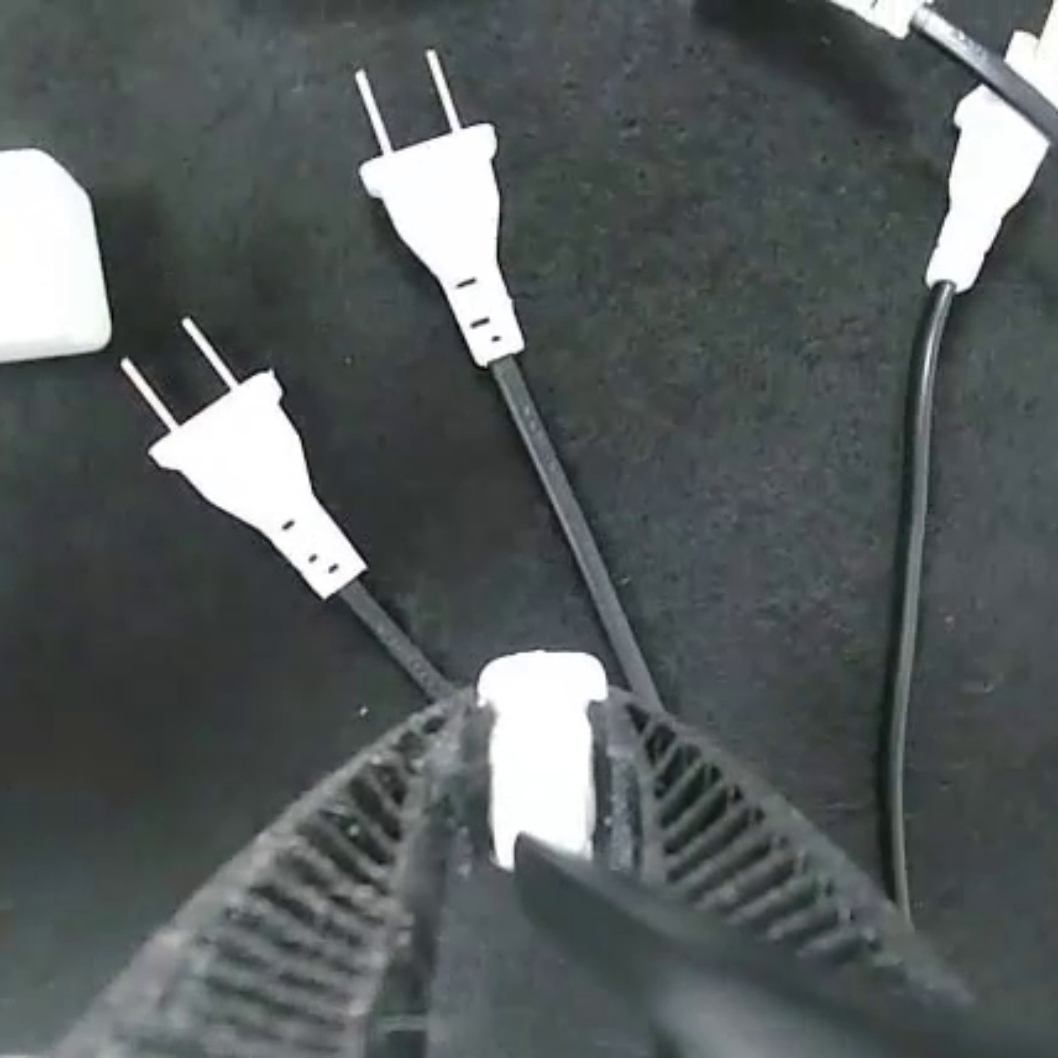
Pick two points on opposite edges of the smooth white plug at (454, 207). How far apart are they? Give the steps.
Actual span ≈ 2.0 cm
Endpoints: (388, 217), (498, 202)
Apparent span = √((498 - 388)² + (217 - 202)²) = 111 px
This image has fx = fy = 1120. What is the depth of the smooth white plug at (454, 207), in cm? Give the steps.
Distance from the camera = focal length · actual span / apparent span = 1120 · 2.0 / 111 = 20.2 cm
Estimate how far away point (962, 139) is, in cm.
21.3
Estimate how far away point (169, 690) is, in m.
0.202
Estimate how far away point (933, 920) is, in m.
0.220
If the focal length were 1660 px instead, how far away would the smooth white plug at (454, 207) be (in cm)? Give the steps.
Distance from the camera = focal length · actual span / apparent span = 1660 · 2.0 / 111 = 29.9 cm
